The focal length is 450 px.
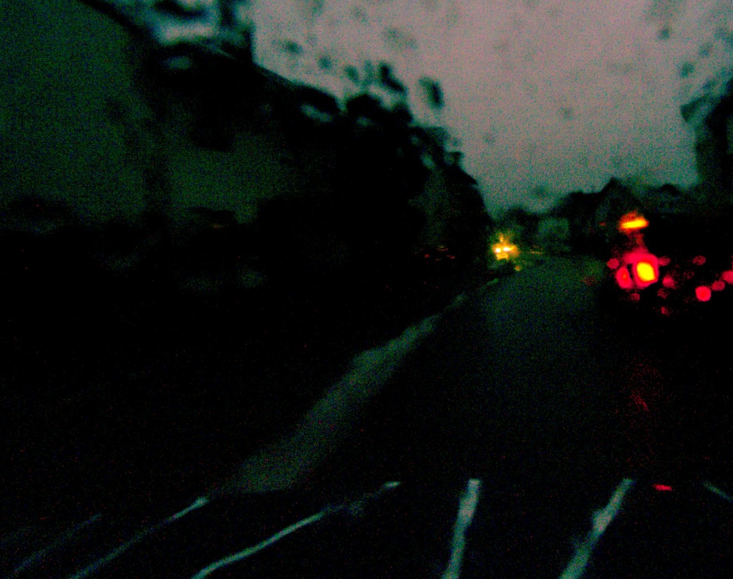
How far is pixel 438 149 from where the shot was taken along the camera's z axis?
34.9m

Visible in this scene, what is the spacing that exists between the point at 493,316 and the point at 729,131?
20.5 meters

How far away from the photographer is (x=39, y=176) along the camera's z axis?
37.1 ft

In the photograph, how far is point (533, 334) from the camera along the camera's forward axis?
327 inches

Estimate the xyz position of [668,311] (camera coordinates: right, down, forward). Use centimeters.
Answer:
(434, 37, 573)

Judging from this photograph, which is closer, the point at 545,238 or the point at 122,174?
the point at 122,174

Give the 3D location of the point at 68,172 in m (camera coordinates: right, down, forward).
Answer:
(-5.87, -2.48, 11.02)

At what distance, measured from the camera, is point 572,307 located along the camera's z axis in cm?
1140

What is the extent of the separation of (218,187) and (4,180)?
4000 millimetres

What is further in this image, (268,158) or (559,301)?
(268,158)

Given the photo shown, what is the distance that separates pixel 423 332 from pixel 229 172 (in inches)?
275

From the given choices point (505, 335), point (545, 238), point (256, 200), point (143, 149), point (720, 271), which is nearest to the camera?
point (720, 271)

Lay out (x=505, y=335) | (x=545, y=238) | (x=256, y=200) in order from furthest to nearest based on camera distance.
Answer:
(x=545, y=238) > (x=256, y=200) > (x=505, y=335)

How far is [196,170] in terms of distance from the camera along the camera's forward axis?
1162cm

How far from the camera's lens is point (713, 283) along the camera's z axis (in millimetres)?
5473

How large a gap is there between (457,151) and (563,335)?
41480mm

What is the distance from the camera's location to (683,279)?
557cm

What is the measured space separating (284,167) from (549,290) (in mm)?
9991

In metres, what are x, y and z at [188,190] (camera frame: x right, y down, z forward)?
(-3.79, -2.28, 11.44)

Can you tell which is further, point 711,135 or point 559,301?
point 711,135

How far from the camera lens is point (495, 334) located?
881 centimetres

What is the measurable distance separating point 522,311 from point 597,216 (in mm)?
47665

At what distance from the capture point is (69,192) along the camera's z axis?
436 inches
